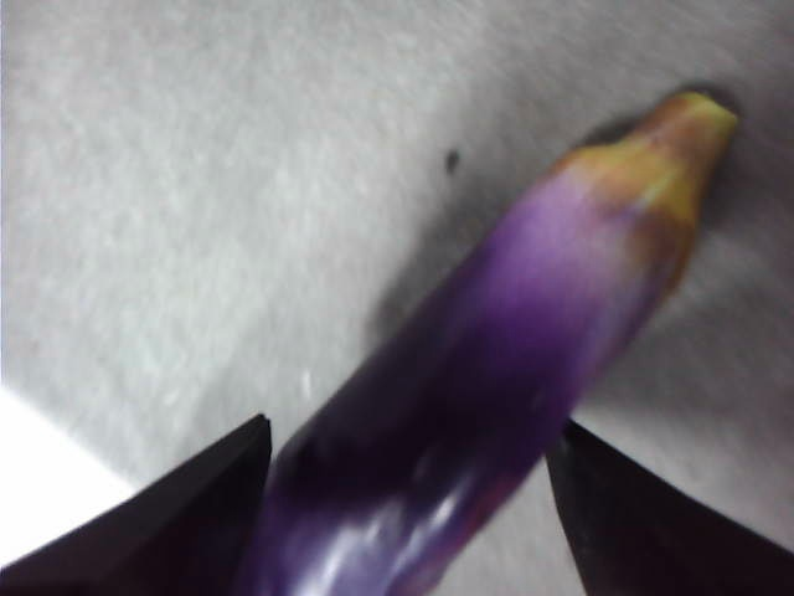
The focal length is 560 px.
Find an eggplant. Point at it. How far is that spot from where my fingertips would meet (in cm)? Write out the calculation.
Where the fingertips would meet: pixel (411, 430), depth: about 12.3 cm
Eggplant: pixel (385, 484), depth: about 9.2 cm
Ahead = object depth - fingertip depth = 9.2 - 12.3 = -3.1 cm
Right of the fingertips: about -0.5 cm
Down from the fingertips: about 0.1 cm
Total distance = sqrt(ahead^2 + right^2 + down^2) = sqrt((-3.1)^2 + (-0.5)^2 + 0.1^2) = 3.1 cm
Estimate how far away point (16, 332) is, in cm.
18.8
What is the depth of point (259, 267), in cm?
14.6
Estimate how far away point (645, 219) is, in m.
0.10
